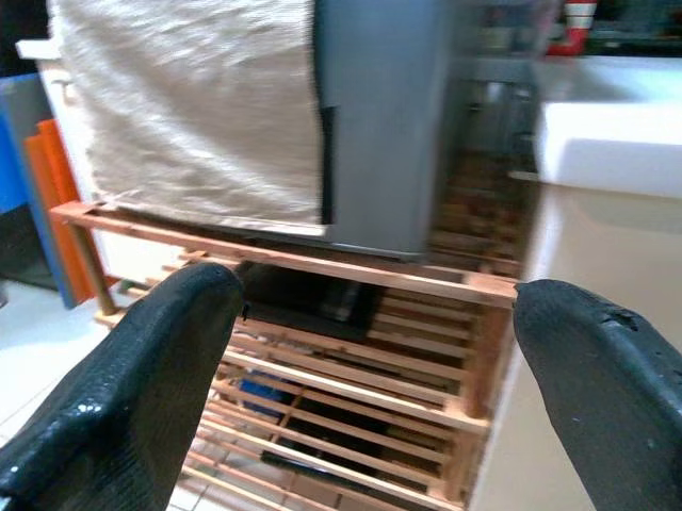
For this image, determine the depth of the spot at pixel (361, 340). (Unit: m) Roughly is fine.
It's about 0.60 metres away.
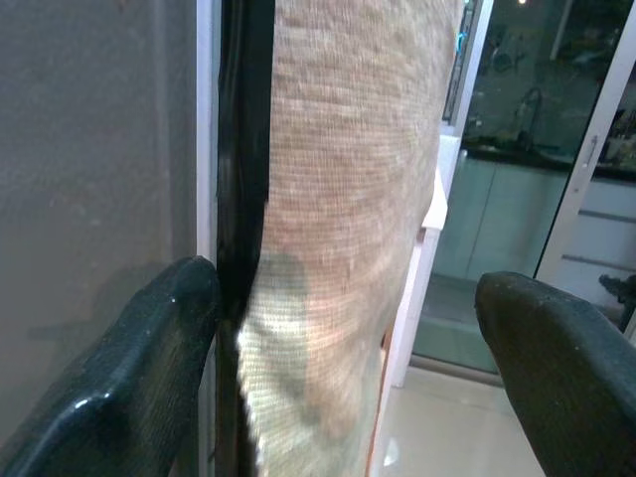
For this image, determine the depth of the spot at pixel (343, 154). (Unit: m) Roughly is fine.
It's about 0.10 metres away.
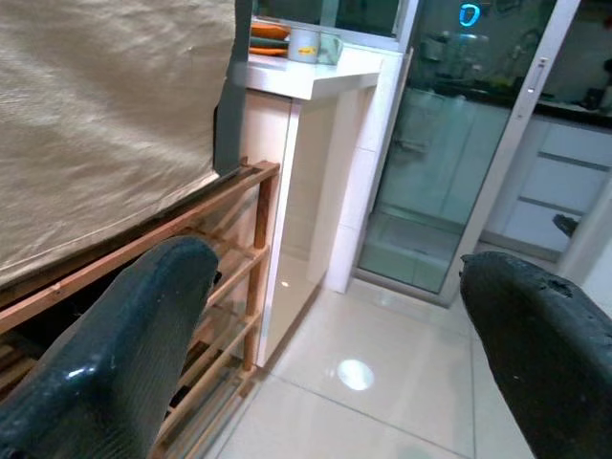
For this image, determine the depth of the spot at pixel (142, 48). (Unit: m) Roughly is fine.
It's about 0.34 metres away.
